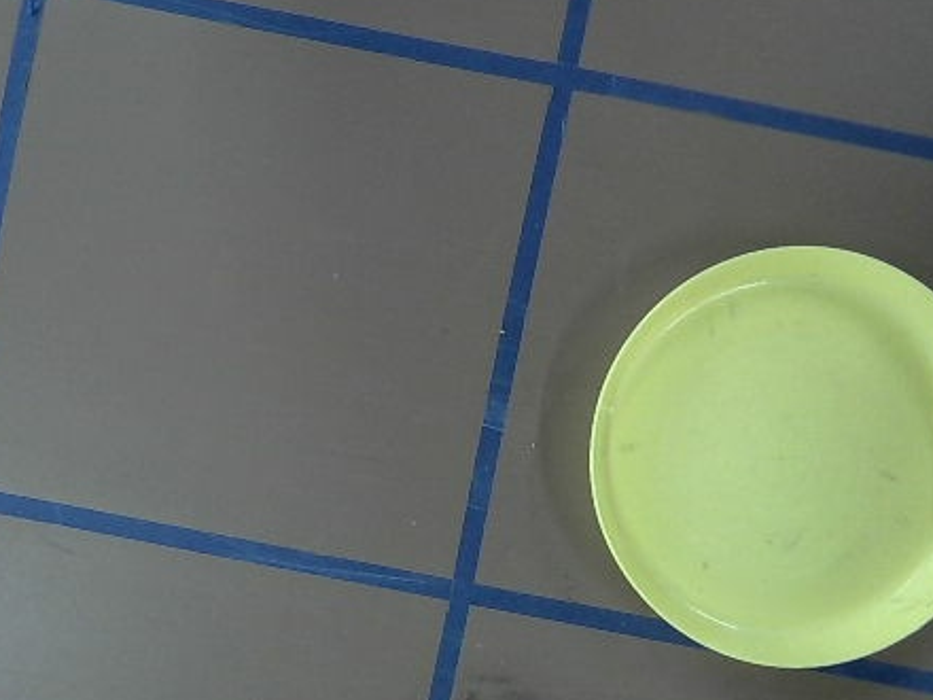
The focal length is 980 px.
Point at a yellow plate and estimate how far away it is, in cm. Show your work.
Location: (791, 429)
Endpoints: (790, 247), (790, 665)
Size in the image = 665 - 247 = 418 px
True size ≈ 18.6 cm
Depth = focal length · true size / size in the image = 980 · 18.6 / 418 = 43.6 cm
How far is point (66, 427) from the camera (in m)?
0.447
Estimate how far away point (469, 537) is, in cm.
44.9
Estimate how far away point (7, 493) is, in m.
0.448
